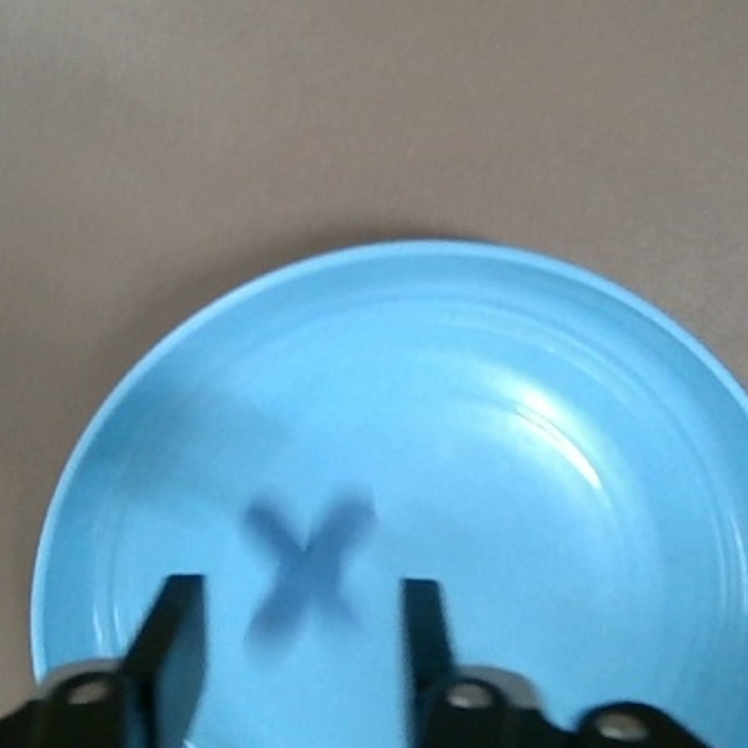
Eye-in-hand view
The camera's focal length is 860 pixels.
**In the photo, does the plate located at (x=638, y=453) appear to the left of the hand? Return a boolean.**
false

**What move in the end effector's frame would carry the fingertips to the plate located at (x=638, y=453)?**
right by 0.086 m, then up by 0.022 m, then forward by 0.068 m

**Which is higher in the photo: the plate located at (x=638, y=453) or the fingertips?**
the plate located at (x=638, y=453)

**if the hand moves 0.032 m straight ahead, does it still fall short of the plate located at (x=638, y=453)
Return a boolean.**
true

